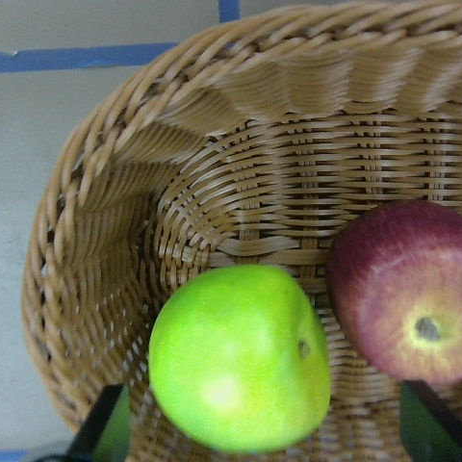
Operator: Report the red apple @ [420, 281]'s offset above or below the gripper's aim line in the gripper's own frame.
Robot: up 37 millimeters
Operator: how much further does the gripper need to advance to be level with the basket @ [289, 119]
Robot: 69 millimeters
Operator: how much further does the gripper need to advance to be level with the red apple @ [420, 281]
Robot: 14 millimeters
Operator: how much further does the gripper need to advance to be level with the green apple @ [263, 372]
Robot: 20 millimeters
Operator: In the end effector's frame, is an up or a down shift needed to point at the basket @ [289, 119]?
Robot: up
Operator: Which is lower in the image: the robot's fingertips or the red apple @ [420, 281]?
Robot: the robot's fingertips
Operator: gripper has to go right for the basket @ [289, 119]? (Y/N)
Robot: Y
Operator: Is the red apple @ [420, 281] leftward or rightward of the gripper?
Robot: right
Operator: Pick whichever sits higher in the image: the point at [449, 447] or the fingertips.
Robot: the fingertips
